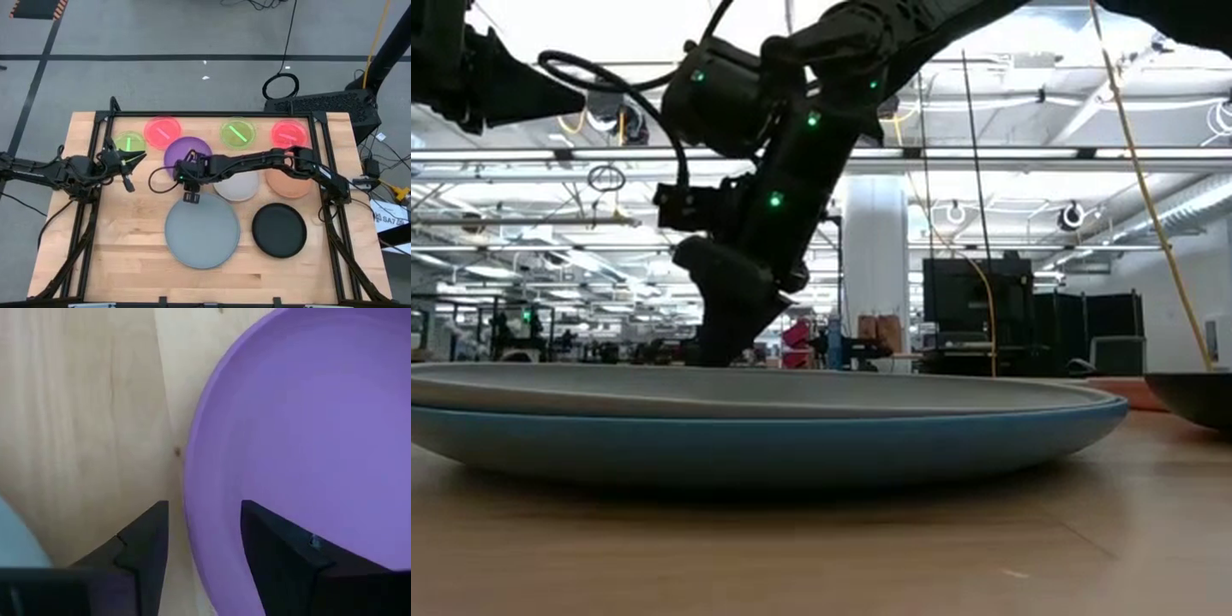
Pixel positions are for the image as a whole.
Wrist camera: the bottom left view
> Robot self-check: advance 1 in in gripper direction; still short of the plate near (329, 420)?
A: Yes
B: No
A
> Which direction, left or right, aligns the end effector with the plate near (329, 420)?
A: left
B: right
B
